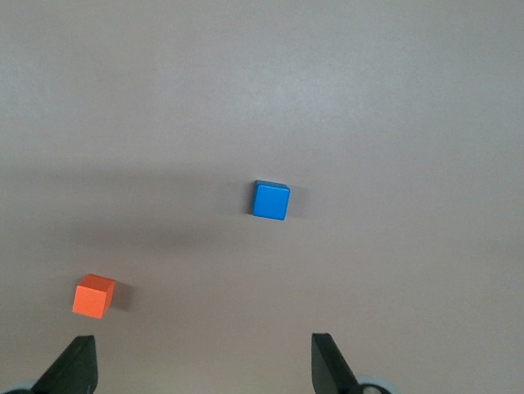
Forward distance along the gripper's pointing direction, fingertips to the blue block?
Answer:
approximately 40.0 cm
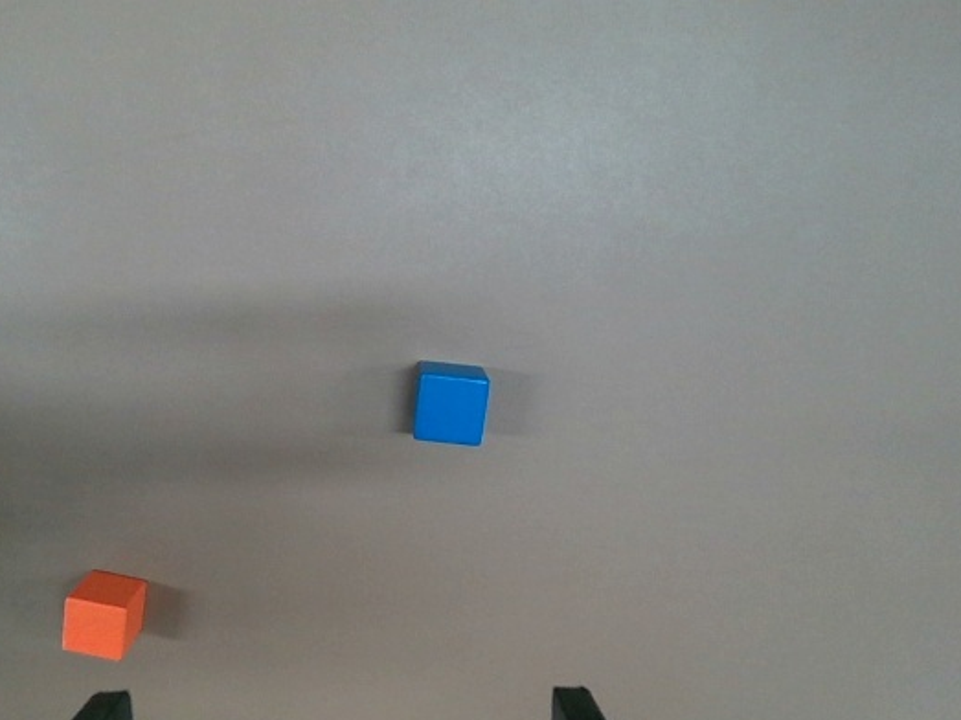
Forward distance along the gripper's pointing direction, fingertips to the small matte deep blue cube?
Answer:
approximately 35.3 cm
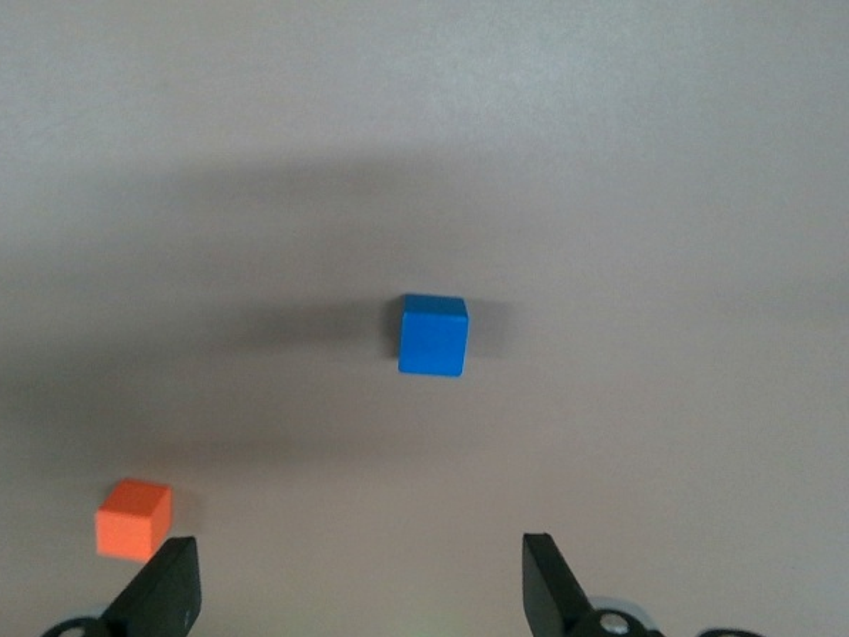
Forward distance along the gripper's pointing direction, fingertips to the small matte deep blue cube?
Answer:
approximately 25.7 cm
